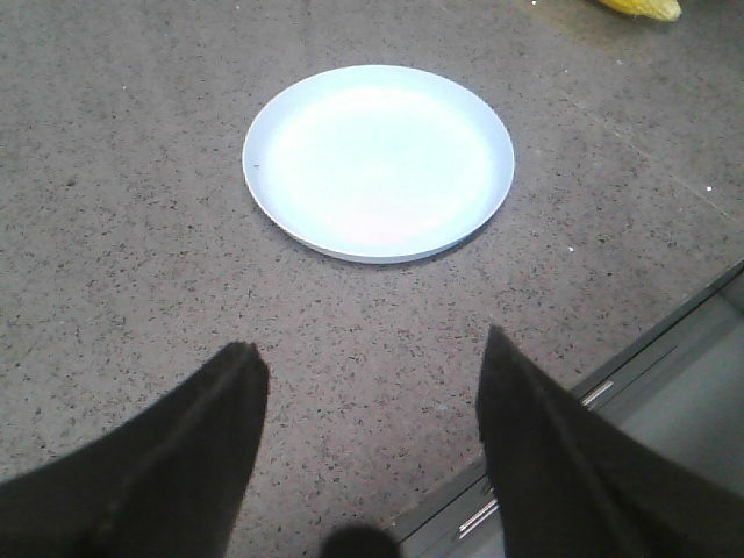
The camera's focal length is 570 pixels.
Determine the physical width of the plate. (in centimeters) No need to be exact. It's about 18 centimeters across.
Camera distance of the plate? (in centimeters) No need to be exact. 40 centimeters.
